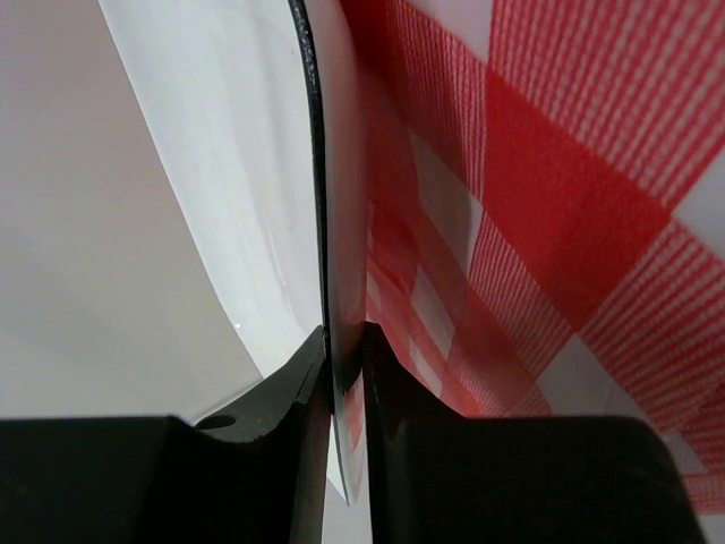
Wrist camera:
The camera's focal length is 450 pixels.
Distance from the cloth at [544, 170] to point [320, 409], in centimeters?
5.9
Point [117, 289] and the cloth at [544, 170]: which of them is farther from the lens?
point [117, 289]
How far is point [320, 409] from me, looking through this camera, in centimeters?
8.7
